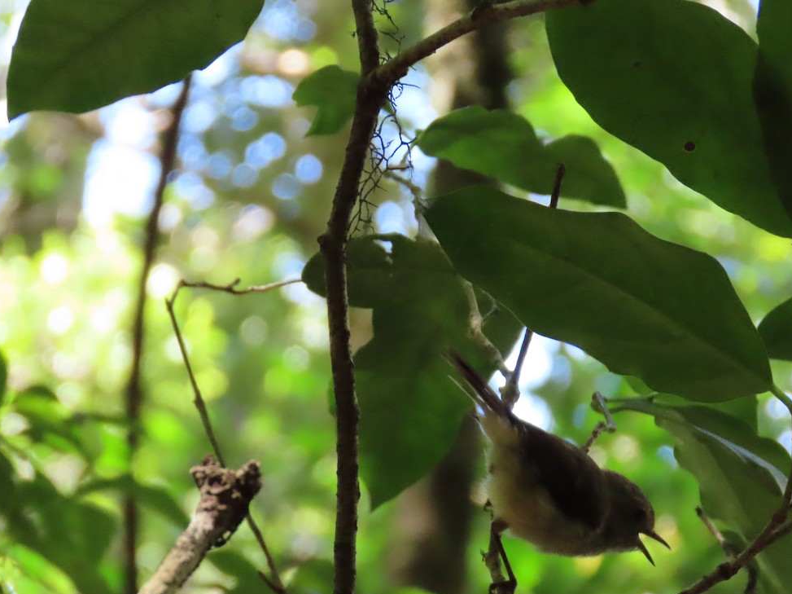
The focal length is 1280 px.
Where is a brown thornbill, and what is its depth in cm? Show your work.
Location: (556, 486)
Edge pixels: (450, 358), (651, 562)
Size in pixels = √((651 − 450)² + (562 − 358)²) = 286 px
Physical size ≈ 9.6 cm
Distance from the camera = focal length × physical size / size in pixels = 1280 × 9.6 / 286 = 43.0 cm
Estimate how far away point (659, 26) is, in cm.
30.8
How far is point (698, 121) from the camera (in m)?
0.31
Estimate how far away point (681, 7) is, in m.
0.31
